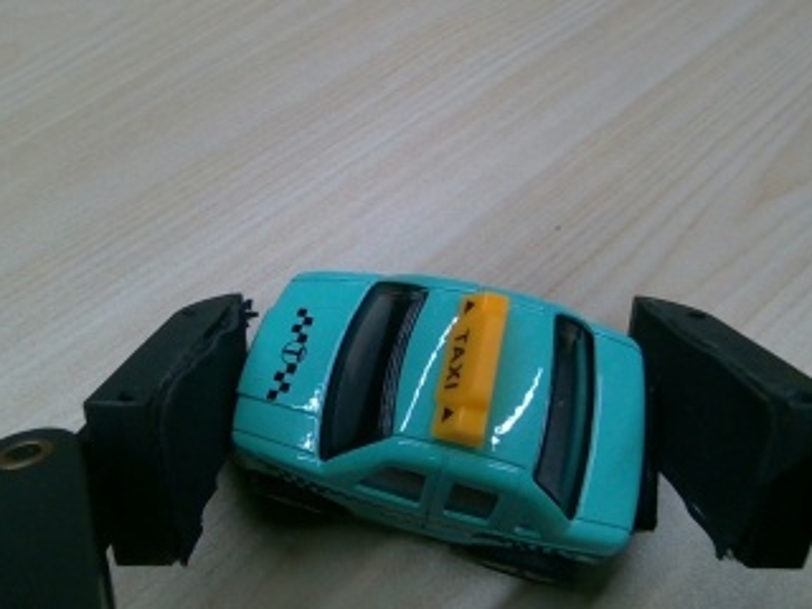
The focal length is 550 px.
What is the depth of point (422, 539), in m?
0.10
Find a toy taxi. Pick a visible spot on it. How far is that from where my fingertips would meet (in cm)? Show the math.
Where the fingertips would meet: at (437, 341), depth ≈ 11.4 cm
Toy taxi: at (442, 425), depth ≈ 6.8 cm
Forward = object depth - fingertip depth = 6.8 - 11.4 = -4.6 cm
Right of the fingertips ≈ -0.3 cm
Down from the fingertips ≈ 0.7 cm
Total distance = √(forward² + right² + down²) = √((-4.6)² + (-0.3)² + 0.7²) = 4.7 cm
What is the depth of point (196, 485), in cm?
7.2
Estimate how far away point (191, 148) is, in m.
0.14
